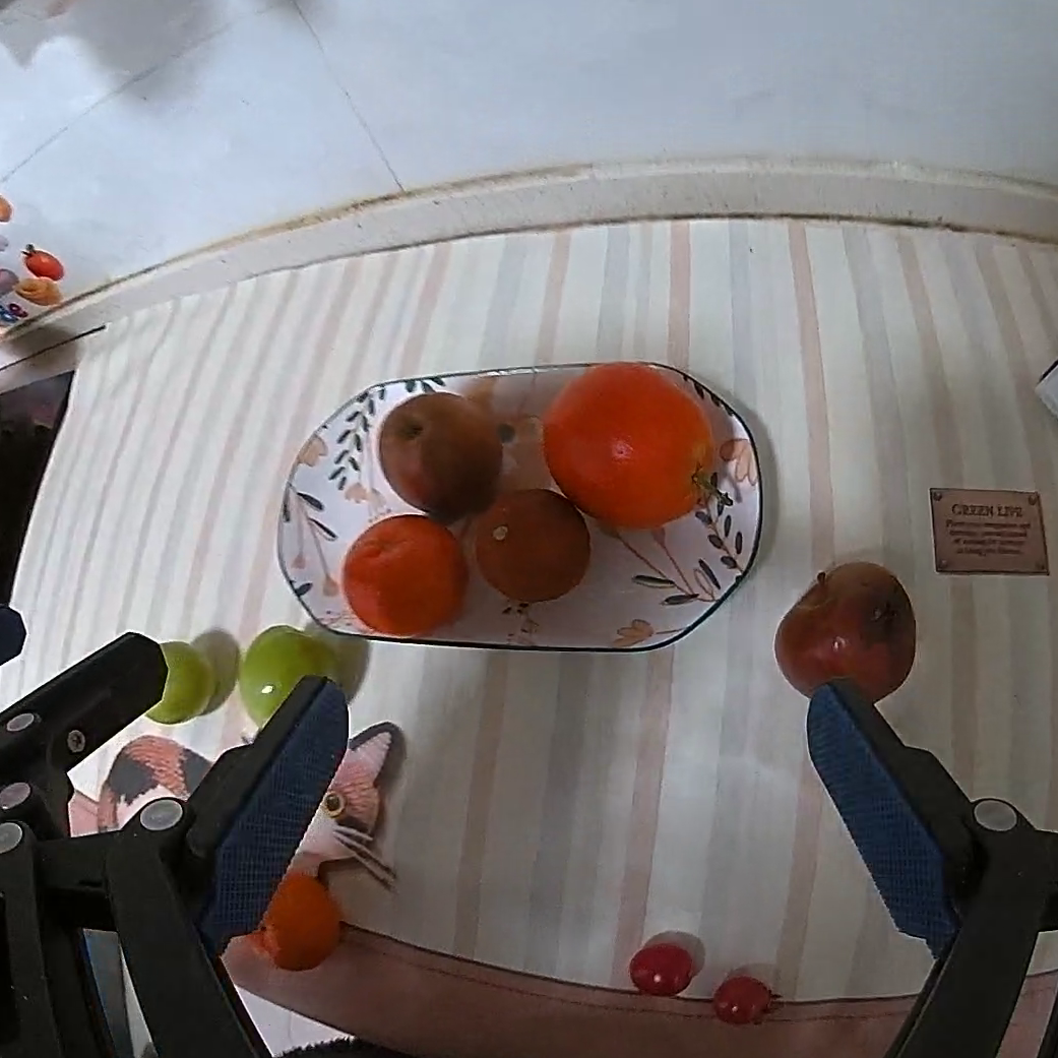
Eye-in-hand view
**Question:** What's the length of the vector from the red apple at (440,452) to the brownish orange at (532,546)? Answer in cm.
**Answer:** About 6.8 cm

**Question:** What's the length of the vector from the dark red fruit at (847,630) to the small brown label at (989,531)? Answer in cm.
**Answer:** About 13.6 cm

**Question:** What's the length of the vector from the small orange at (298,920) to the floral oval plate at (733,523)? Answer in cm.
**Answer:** About 31.2 cm

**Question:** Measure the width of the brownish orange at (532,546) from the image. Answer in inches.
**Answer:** About 2.2 in

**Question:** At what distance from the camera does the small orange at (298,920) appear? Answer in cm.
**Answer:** About 25.6 cm

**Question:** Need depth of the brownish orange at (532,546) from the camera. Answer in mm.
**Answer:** About 288 mm

